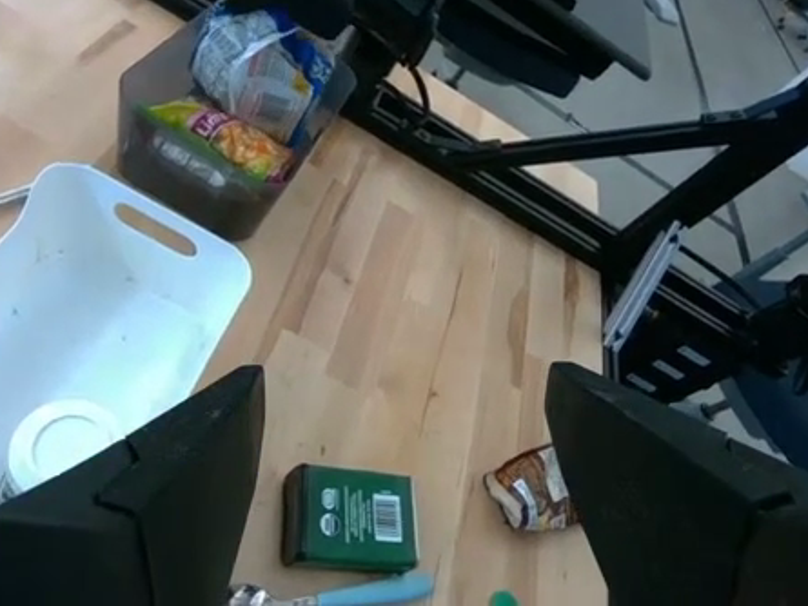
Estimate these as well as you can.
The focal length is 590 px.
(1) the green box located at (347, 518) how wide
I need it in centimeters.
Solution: 5.8 cm
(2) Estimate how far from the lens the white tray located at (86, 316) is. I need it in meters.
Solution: 0.385 m
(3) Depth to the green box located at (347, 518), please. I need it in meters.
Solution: 0.364 m
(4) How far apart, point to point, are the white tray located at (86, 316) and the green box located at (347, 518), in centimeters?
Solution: 21.3 cm
